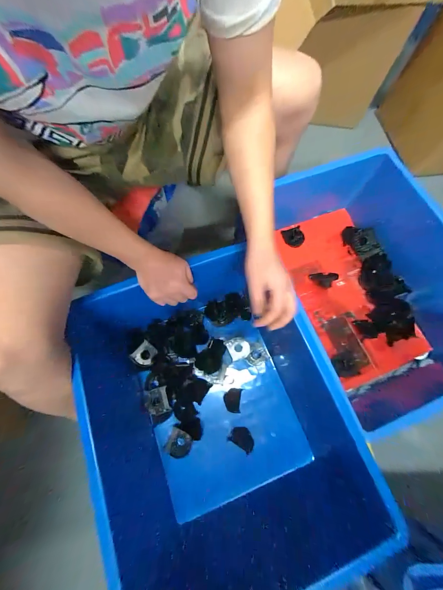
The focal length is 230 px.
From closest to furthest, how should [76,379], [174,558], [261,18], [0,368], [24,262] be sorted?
1. [261,18]
2. [0,368]
3. [24,262]
4. [76,379]
5. [174,558]

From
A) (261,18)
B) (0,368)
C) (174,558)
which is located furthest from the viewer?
(174,558)

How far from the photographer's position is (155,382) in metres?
0.621

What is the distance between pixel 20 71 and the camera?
17.4cm

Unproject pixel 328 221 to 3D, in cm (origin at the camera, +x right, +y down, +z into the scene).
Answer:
(33.9, -23.2, 72.5)

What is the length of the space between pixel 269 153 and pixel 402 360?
0.628 metres

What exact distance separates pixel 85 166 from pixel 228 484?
0.750 m

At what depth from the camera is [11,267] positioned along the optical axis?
289mm

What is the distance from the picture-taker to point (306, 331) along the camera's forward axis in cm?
41.9

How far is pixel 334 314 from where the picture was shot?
64.6 centimetres

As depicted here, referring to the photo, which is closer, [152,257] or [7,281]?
[7,281]

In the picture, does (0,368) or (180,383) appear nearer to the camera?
(0,368)

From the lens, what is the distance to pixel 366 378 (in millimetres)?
605

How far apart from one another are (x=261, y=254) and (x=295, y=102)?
1.012 feet

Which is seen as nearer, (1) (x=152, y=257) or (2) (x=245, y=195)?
(2) (x=245, y=195)

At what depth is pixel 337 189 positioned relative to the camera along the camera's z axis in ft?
2.303

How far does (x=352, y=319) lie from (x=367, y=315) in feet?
0.143

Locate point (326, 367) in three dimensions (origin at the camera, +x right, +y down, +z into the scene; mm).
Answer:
(183, 127, 400)

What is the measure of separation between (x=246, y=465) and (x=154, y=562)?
264 millimetres

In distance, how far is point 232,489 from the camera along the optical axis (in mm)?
569

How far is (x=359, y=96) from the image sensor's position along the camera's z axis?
833mm

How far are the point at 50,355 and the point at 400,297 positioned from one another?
78.6cm

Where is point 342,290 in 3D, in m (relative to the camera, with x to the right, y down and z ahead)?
(0.347, -0.013, 0.660)
